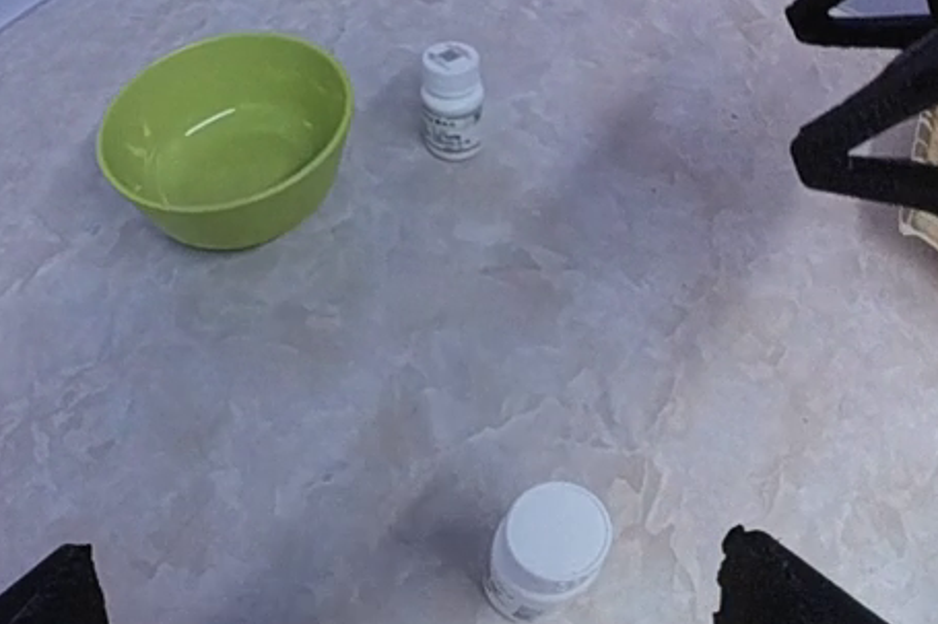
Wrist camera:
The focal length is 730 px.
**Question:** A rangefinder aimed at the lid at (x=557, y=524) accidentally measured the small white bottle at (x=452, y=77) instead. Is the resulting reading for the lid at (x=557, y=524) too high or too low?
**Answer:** too high

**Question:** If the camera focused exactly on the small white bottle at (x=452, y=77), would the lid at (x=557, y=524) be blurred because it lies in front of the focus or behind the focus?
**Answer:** in front of the focus

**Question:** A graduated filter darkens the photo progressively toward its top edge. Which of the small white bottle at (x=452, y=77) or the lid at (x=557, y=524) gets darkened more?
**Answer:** the small white bottle

